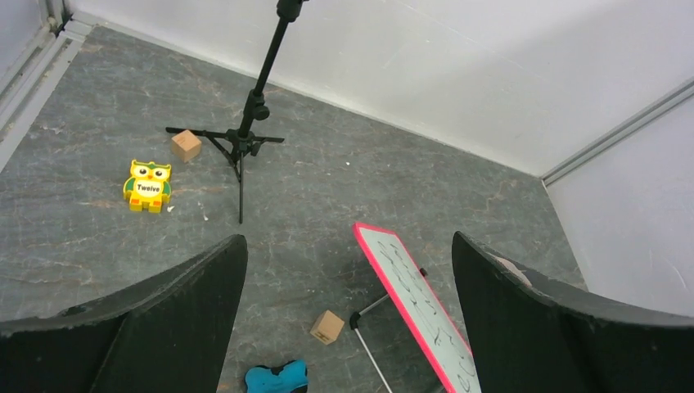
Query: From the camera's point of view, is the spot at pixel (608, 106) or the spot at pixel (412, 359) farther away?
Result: the spot at pixel (608, 106)
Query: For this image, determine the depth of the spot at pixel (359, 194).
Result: 656 mm
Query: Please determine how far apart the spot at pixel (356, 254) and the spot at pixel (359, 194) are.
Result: 123 mm
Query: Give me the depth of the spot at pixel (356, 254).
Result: 584 mm
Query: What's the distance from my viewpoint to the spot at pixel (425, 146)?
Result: 835 mm
